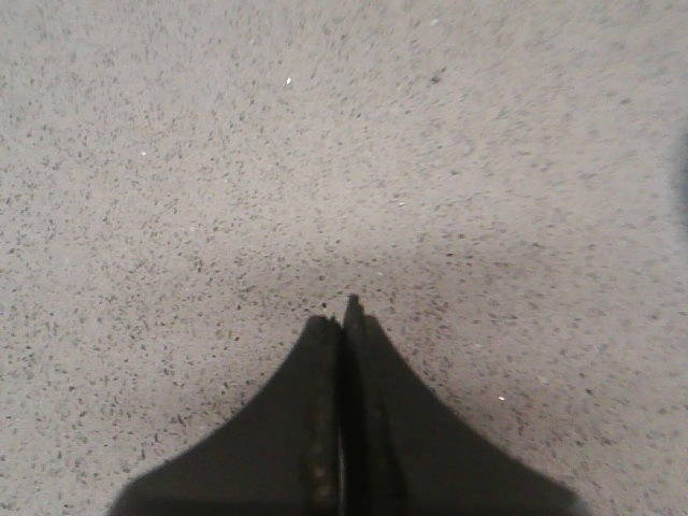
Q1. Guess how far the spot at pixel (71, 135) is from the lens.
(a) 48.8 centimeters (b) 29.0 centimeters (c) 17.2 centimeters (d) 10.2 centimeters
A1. b

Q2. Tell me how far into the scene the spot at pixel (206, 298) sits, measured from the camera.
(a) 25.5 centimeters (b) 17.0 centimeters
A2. a

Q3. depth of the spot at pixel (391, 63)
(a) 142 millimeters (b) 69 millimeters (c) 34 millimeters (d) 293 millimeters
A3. d

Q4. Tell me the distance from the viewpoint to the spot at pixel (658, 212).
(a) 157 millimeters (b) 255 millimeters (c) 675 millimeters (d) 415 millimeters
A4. b

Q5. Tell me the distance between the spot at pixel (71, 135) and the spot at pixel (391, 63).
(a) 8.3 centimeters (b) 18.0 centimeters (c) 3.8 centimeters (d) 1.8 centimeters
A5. b

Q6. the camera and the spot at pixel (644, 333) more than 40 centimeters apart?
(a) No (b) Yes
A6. a

